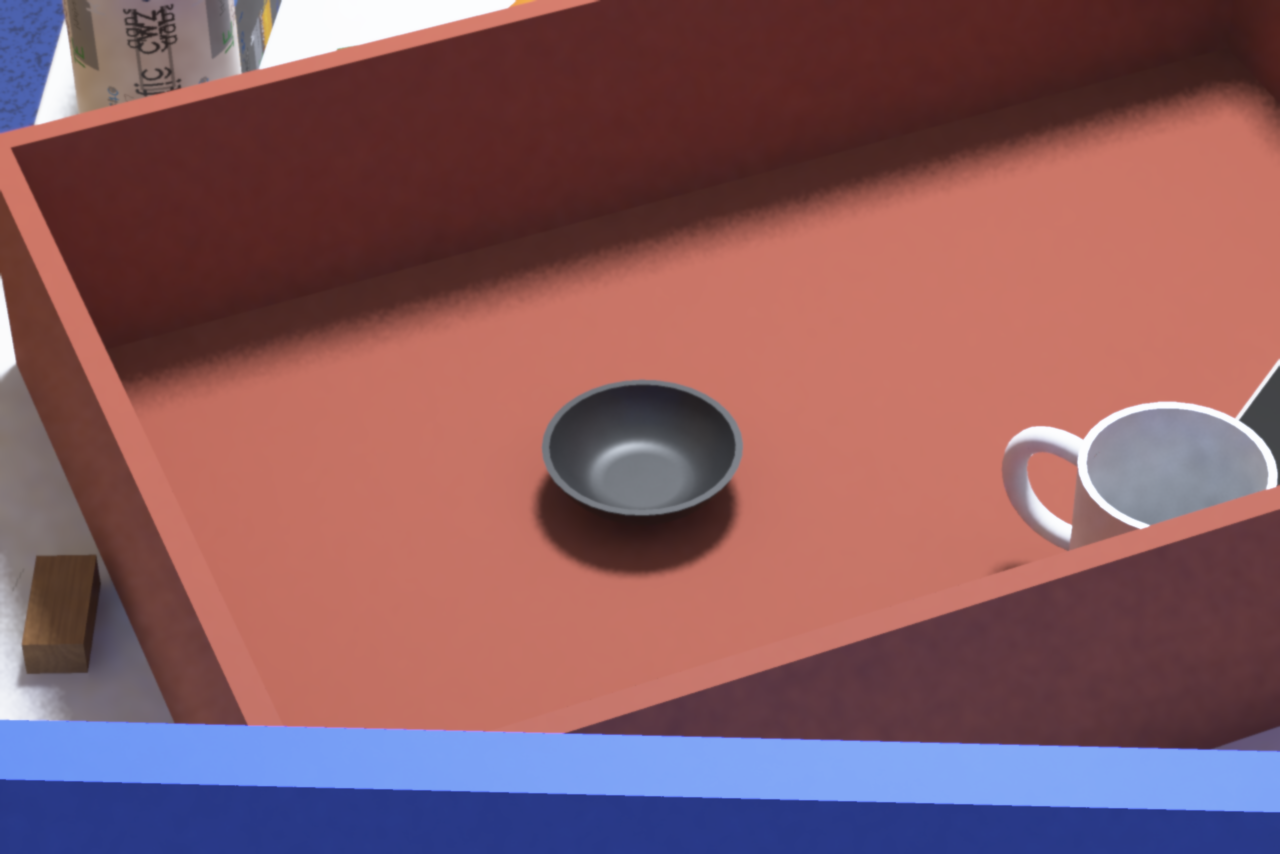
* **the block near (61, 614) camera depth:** 1.36 m.
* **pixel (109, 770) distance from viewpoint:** 0.86 m.
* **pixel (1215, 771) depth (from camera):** 0.86 m.
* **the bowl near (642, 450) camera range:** 1.44 m.
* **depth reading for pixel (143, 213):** 1.46 m.
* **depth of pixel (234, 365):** 1.49 m.
